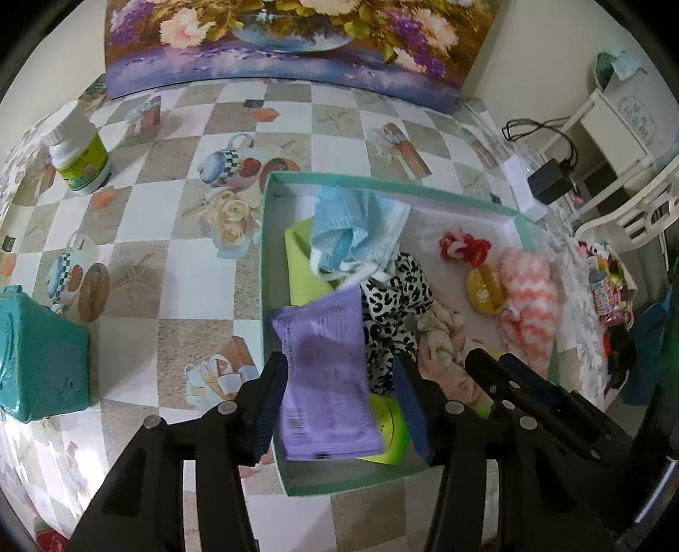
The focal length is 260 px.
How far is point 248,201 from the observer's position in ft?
0.686

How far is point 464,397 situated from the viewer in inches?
6.49

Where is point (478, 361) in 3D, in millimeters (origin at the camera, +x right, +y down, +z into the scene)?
(89, 44, 143)

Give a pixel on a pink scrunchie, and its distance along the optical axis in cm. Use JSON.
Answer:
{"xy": [441, 347], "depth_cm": 17.4}

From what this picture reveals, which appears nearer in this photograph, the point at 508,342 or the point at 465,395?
the point at 465,395

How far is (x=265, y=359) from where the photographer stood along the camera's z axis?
5.76 inches

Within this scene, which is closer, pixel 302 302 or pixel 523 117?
pixel 302 302

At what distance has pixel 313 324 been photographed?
147 mm

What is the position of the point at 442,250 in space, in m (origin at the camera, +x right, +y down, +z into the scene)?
(0.097, -0.038, 0.225)

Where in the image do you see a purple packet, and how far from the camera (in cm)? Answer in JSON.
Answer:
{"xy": [327, 373], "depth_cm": 14.1}

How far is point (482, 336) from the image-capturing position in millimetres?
222

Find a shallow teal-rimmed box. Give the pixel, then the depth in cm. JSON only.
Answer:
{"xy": [383, 183], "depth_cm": 21.3}

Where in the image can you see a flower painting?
(293, 38)

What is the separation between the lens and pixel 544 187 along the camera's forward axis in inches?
10.68

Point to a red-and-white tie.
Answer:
(463, 248)

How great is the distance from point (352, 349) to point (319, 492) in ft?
0.322

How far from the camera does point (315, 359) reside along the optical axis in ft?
0.469

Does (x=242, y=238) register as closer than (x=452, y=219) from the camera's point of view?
Yes

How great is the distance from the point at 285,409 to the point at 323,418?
0.075ft

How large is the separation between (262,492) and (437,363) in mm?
160

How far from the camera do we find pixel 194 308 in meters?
0.173

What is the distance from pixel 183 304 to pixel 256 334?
6.3cm

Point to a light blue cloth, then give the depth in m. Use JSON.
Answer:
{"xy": [352, 229], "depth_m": 0.149}
